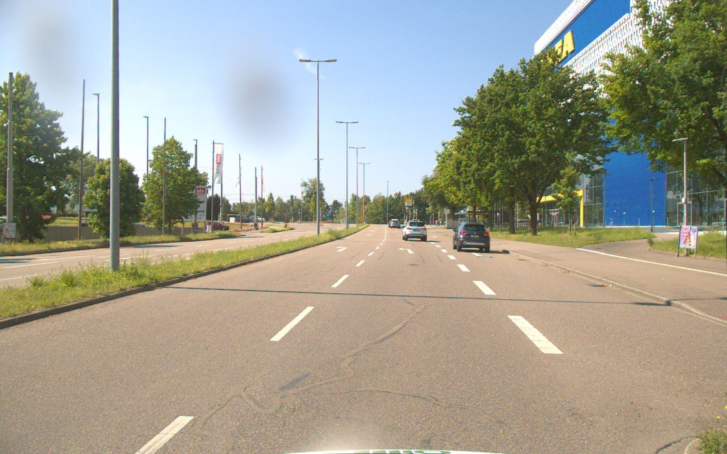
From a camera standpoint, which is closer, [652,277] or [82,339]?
[82,339]

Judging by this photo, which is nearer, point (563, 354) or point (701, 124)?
point (563, 354)

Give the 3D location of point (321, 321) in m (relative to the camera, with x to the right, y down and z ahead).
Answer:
(-0.73, 1.42, 9.30)

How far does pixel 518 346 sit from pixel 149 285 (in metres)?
7.84

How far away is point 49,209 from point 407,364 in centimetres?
4064

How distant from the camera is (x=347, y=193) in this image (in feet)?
230

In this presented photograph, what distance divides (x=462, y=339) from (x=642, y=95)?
942 inches

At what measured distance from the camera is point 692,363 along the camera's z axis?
22.9ft

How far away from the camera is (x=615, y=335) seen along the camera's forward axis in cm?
862

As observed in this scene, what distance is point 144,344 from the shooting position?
7.23 metres

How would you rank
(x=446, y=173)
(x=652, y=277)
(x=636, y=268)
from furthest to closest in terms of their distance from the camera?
(x=446, y=173), (x=636, y=268), (x=652, y=277)

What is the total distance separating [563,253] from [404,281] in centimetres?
1444

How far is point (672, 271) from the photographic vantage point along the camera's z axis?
17.8m

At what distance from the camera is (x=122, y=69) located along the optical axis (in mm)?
12793

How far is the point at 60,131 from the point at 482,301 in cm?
3894

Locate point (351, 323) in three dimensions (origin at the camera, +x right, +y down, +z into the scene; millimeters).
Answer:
(-265, 1428, 9133)

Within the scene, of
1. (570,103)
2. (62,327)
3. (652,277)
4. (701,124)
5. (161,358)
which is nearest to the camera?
(161,358)

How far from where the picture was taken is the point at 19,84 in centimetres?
3921

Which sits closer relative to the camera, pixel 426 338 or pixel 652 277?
pixel 426 338

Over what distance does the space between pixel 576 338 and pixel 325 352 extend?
349 centimetres

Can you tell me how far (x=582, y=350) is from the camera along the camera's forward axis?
24.7 ft

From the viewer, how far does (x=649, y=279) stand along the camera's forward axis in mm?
15868

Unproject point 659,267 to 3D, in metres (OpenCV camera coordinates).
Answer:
(9.22, 1.34, 19.47)
